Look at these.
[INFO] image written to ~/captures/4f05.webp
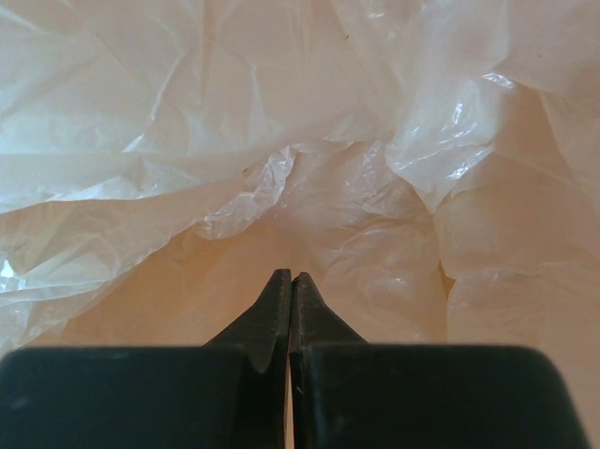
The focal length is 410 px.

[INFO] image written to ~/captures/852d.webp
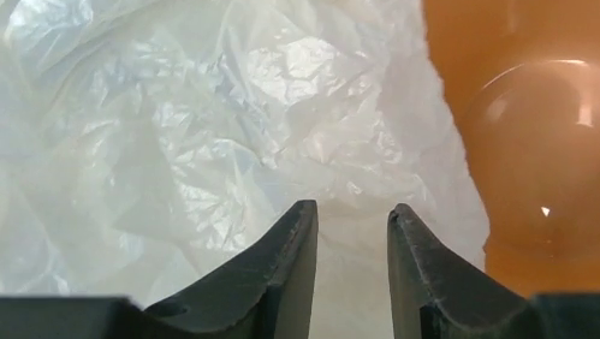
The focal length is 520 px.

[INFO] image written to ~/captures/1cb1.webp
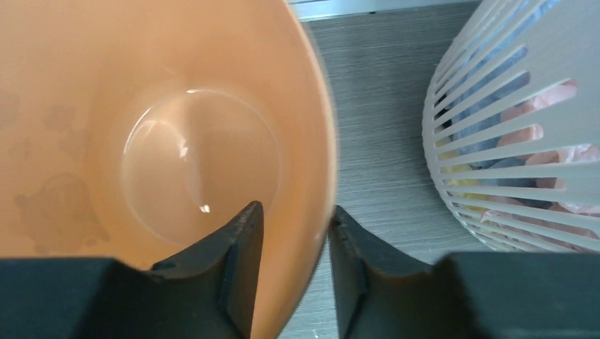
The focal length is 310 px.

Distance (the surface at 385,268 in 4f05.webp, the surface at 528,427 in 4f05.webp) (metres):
0.176
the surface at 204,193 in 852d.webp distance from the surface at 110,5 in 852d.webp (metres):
0.075
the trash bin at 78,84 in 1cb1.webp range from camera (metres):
0.196
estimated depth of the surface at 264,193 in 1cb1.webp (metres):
0.227
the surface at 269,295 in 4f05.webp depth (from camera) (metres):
0.115
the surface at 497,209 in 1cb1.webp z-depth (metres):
0.211
